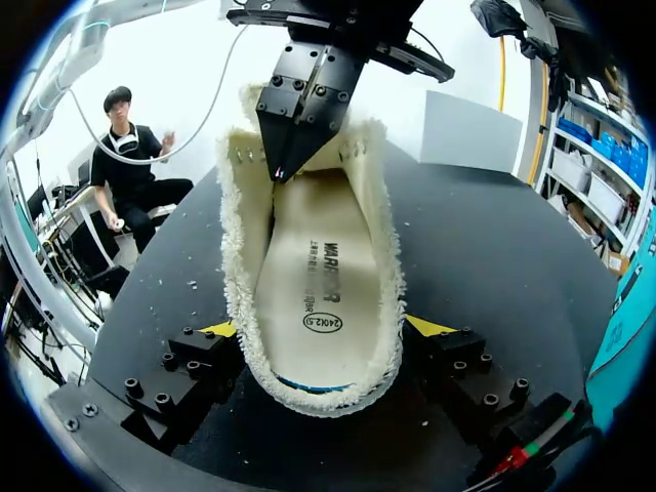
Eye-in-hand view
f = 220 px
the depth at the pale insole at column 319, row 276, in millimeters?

about 116 mm

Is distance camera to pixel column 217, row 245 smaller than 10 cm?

no

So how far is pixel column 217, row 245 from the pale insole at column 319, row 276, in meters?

about 0.122 m

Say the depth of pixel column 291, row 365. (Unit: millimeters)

about 73 mm

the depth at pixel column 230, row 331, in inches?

about 3.2 in

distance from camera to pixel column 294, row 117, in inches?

about 3.7 in

